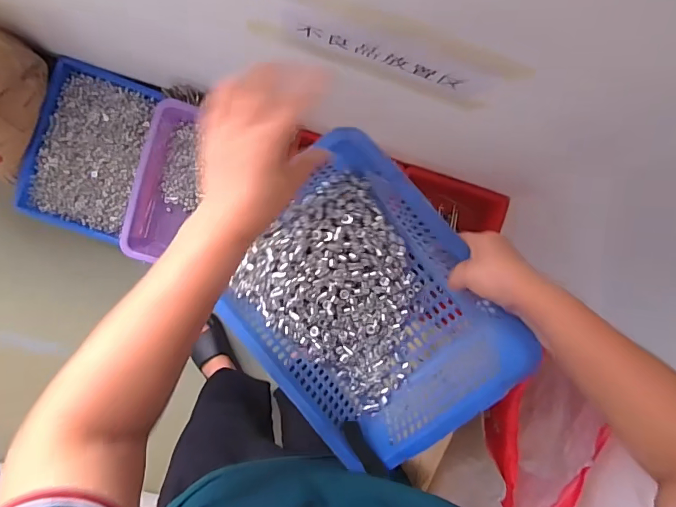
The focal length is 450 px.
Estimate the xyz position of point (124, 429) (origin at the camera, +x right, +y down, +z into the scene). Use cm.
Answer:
(-15.5, 12.7, 31.8)

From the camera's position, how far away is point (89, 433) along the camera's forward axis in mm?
304

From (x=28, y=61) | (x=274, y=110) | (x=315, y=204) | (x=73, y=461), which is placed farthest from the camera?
(x=28, y=61)

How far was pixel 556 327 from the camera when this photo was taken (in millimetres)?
426

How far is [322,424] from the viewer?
20.78 inches

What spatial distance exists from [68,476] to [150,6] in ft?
3.026

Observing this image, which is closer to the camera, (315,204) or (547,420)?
(315,204)

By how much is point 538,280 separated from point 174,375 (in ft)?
1.168

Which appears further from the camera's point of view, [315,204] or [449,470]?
[449,470]

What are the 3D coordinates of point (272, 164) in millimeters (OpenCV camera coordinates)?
(-55, -74, 376)

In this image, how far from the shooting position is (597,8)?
0.662m

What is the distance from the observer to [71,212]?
1119 mm

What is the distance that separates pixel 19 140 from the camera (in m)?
1.054

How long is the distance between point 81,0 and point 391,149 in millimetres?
725

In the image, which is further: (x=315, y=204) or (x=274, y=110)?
(x=315, y=204)

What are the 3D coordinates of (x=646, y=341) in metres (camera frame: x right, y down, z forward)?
(0.477, 0.137, 0.683)

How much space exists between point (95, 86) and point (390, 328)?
0.973 m

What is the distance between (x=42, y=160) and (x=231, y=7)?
1.949 feet

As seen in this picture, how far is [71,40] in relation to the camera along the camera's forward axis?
961mm

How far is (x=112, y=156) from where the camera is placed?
1.119m

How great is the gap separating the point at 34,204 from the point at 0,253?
0.562ft

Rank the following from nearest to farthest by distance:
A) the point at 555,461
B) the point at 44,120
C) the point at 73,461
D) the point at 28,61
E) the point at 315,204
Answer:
the point at 73,461 < the point at 315,204 < the point at 555,461 < the point at 28,61 < the point at 44,120

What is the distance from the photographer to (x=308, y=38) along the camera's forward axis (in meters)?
0.624
